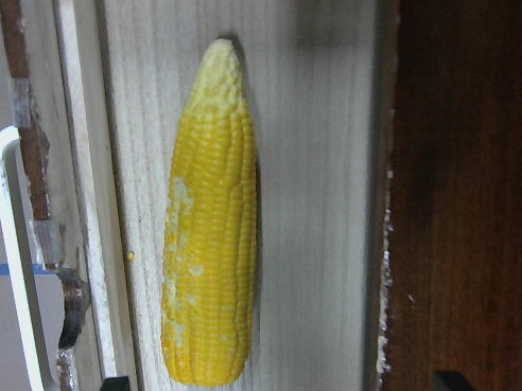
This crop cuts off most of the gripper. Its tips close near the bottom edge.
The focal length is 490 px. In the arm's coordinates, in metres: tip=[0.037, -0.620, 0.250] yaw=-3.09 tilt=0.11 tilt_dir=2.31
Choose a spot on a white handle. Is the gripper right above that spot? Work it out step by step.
White handle: pixel (4, 148)
Going straight down, the gripper lands at: (250, 280)
Error right in the picture: about -0.124 m
Error up in the picture: about 0.072 m
Picture right, in the arm's axes = (cos(yaw), sin(yaw)) = (cos(-3.09), sin(-3.09)) = (-0.999, -0.052)
Picture up, in the arm's axes = (-sin(yaw), cos(yaw)) = (0.052, -0.999)
Move = error right * picture right + error up * picture up = -0.124 * (-0.999, -0.052) + 0.072 * (0.052, -0.999) = (0.128, -0.065) m
New position = tip + move = (0.037, -0.620) + (0.128, -0.065) = (0.165, -0.685) m
Length of the move = sqrt(0.128^2 + (-0.065)^2) = 0.144 m
Lined up (within 0.02 m)? 0.144 >= 0.02, so no
